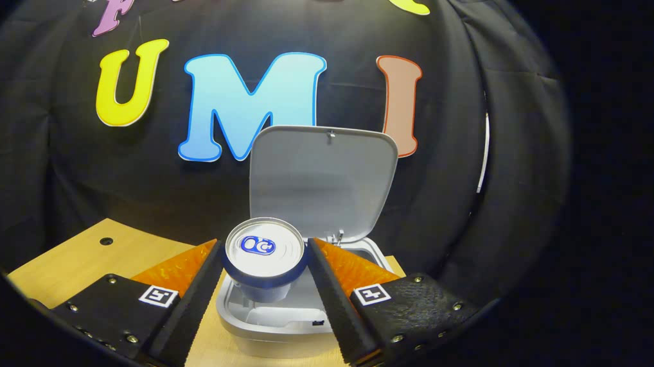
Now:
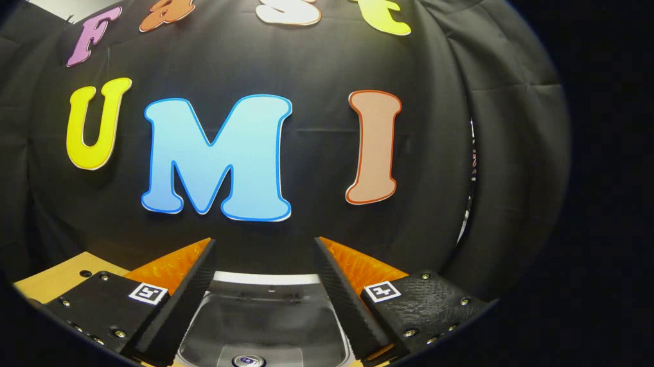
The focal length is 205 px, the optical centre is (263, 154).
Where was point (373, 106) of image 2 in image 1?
[398, 70]
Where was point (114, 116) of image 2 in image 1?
[150, 73]
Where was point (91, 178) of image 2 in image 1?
[121, 136]
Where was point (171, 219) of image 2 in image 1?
[207, 168]
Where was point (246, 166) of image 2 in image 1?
[285, 113]
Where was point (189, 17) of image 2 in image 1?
out of view
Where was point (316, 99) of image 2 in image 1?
[347, 59]
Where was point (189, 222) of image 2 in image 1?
[225, 169]
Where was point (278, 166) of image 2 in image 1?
[314, 115]
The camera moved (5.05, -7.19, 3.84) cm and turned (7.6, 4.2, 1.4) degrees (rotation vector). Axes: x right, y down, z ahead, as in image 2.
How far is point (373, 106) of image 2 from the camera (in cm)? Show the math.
Match in image 1: (398, 70)
Lens distortion: too large to triangulate
Depth: about 43.4 cm
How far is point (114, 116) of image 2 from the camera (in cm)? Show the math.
Match in image 1: (150, 73)
Lens distortion: too large to triangulate
Depth: about 45.4 cm
